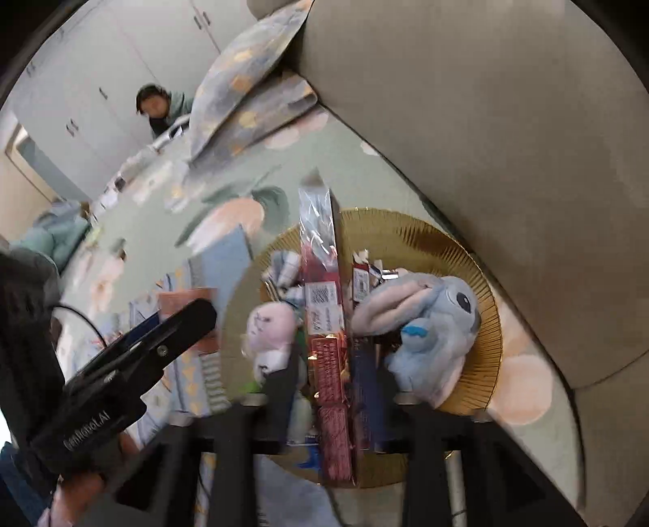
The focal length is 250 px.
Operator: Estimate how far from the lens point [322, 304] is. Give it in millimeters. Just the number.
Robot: 116
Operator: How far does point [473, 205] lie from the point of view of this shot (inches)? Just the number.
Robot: 8.8
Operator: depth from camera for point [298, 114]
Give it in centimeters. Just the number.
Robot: 49.3
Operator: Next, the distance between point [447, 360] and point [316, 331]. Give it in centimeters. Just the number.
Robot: 11.5
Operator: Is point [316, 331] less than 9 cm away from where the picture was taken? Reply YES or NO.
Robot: NO
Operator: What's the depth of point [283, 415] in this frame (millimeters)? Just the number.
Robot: 73
